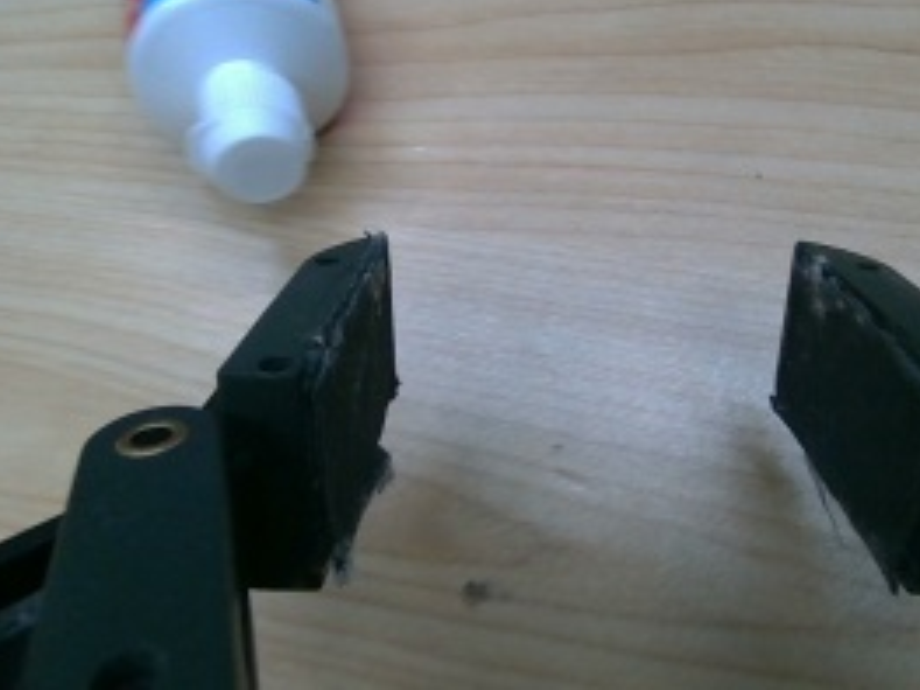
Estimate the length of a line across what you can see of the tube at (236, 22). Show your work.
Actual span ~ 3.4 cm
Edge pixels: (132, 30), (338, 16)
Span in pixels = sqrt((338 - 132)**2 + (30 - 16)**2) = 206 px
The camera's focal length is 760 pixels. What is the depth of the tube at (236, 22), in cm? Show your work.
Depth = focal length * actual span / span in pixels = 760 * 3.4 / 206 = 12.5 cm
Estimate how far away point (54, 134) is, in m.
0.16
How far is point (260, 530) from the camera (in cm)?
7.3
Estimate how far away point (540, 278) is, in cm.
13.7
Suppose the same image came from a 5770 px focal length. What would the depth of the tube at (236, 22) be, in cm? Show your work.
Depth = focal length * actual span / span in pixels = 5770 * 3.4 / 206 = 95.2 cm
